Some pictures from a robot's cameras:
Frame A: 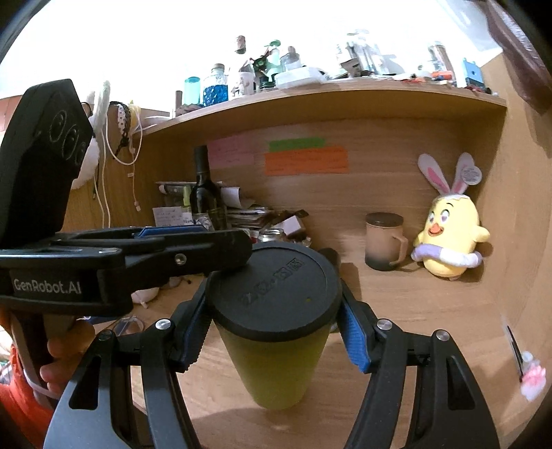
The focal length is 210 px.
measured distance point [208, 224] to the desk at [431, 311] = 44.6 centimetres
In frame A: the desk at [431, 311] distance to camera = 26.7 centimetres
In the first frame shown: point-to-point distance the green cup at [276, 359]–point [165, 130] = 46.0 centimetres
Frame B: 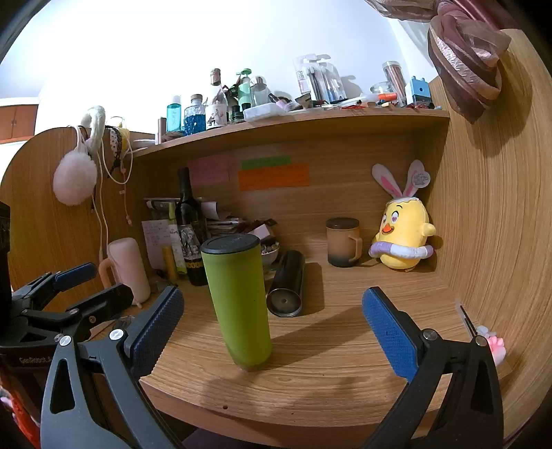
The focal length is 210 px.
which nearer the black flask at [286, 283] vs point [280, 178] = The black flask at [286, 283]
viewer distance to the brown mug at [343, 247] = 50.9 centimetres
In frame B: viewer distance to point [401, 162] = 50.0 centimetres
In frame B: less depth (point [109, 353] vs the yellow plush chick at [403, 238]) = Point [109, 353]
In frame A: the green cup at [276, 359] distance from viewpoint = 8.3 centimetres
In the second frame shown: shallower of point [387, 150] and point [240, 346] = Point [240, 346]
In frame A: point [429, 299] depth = 29.8 centimetres
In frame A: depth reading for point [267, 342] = 7.5 centimetres
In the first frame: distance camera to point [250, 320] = 7.9 centimetres
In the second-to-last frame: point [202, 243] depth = 9.0 centimetres
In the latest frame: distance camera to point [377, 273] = 46.8 centimetres
